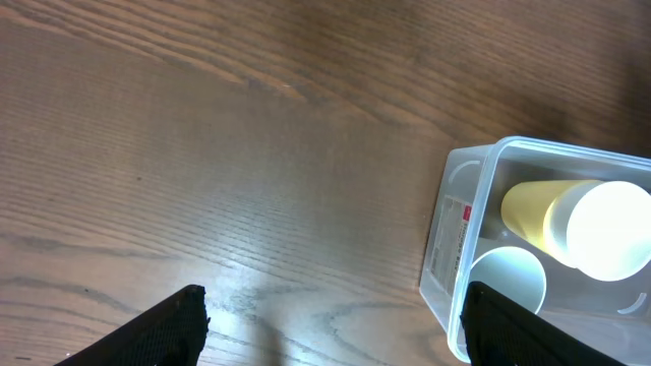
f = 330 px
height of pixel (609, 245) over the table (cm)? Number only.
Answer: 11
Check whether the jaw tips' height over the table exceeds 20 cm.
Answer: Yep
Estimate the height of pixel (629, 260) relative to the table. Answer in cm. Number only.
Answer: 12
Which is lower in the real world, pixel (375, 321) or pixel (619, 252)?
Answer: pixel (375, 321)
